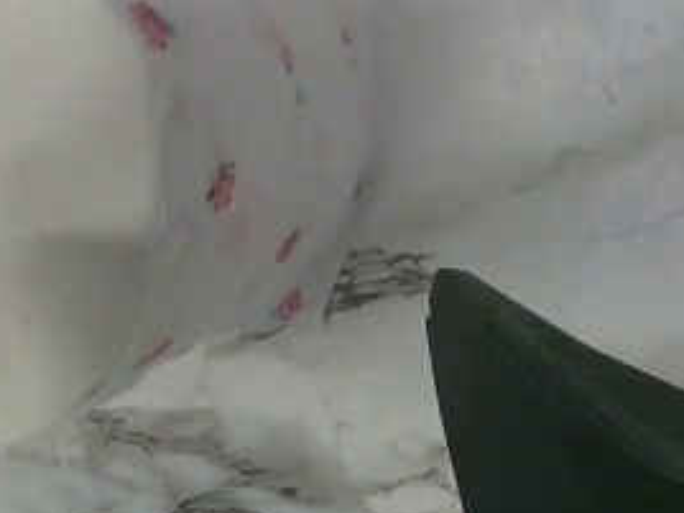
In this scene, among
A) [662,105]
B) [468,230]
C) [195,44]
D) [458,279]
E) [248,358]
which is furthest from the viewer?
[248,358]

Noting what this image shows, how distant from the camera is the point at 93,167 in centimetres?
15.9

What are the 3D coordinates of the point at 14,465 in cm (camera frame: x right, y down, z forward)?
(-10.8, 6.9, 32.7)

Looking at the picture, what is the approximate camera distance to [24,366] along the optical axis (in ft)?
0.566

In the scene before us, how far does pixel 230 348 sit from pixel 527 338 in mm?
182

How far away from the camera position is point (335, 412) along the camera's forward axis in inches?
11.13

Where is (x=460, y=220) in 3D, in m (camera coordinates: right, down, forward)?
(0.029, -0.009, 0.259)

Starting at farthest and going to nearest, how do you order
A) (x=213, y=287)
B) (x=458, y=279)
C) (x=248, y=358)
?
1. (x=248, y=358)
2. (x=213, y=287)
3. (x=458, y=279)

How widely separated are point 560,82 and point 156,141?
0.122m

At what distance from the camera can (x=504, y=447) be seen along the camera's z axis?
4.69 inches

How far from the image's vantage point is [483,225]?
0.846 ft

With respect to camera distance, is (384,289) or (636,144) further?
(384,289)

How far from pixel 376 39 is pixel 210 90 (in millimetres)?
94

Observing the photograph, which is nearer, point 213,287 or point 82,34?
point 82,34

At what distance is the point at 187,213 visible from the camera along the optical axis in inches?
6.58

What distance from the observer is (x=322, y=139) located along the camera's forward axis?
0.725 ft

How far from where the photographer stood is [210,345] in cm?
29.2

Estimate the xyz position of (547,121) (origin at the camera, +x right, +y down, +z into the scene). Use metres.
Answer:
(0.049, -0.033, 0.247)

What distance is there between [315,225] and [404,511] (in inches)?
3.64

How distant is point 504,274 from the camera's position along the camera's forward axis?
259mm

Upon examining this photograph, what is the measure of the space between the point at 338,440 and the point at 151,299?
13.0 centimetres

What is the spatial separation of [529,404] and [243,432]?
0.634ft

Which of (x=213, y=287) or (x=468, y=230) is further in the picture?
(x=468, y=230)
